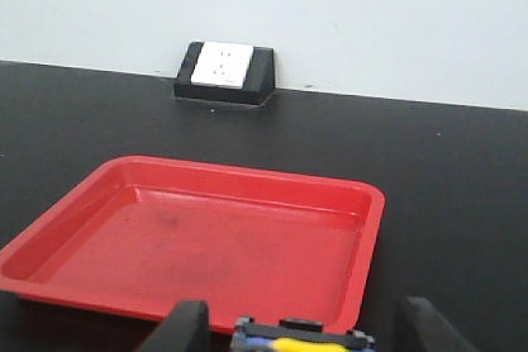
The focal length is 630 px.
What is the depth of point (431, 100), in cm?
102.4
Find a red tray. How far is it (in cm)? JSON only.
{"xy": [156, 232], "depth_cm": 66.5}
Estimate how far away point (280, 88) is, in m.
1.073
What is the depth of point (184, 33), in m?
1.072
